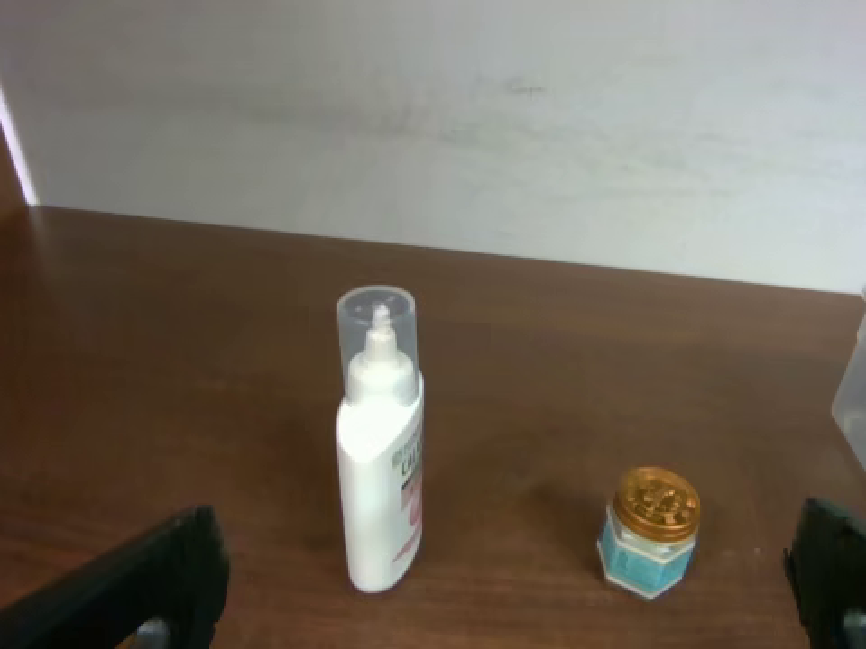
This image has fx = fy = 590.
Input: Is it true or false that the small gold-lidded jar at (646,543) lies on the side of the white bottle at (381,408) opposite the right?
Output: false
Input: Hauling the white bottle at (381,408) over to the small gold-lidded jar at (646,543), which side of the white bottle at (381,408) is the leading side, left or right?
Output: right
